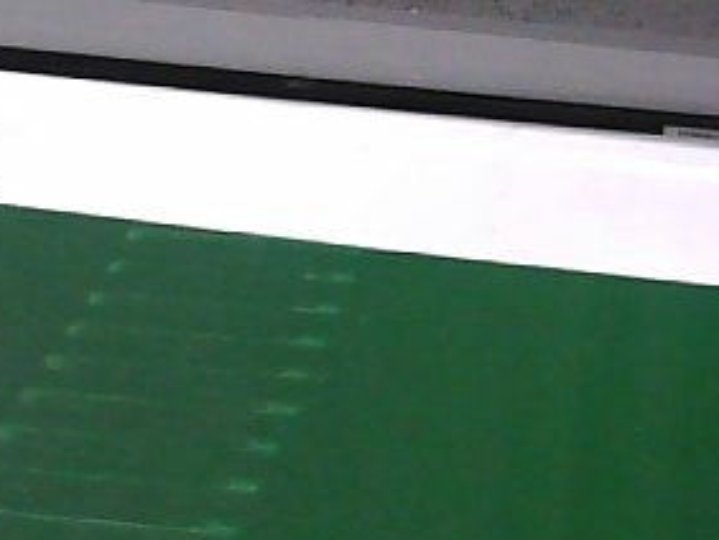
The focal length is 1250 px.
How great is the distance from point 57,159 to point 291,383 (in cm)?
26.6

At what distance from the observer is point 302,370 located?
0.376 m

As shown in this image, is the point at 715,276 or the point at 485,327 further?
the point at 715,276

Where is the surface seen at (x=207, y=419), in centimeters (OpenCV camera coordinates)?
(-4.3, 4.3, 36.4)

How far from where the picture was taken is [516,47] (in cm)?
57.2

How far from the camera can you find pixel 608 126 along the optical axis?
58.4 centimetres

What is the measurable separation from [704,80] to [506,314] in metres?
0.225

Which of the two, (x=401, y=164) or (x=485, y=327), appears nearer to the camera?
(x=485, y=327)

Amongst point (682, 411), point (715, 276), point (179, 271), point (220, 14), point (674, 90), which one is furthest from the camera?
point (220, 14)

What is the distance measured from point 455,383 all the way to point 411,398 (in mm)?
14

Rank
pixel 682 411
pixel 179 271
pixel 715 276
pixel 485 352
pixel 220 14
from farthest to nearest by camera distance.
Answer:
pixel 220 14
pixel 715 276
pixel 179 271
pixel 485 352
pixel 682 411

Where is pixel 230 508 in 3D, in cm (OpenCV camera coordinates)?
(-3.4, 6.4, 33.8)

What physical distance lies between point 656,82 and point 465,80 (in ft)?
0.292

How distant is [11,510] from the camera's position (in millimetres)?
345

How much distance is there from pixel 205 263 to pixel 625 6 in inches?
8.62

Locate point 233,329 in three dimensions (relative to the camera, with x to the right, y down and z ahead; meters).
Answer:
(-0.039, 0.019, 0.393)

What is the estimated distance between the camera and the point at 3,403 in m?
0.378

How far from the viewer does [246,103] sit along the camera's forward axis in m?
0.622

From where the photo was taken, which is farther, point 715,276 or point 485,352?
point 715,276

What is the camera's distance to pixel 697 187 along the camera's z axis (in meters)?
0.541

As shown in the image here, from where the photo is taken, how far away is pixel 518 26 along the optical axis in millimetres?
556

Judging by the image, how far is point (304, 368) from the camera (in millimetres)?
376

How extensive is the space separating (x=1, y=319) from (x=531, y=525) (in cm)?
18.5
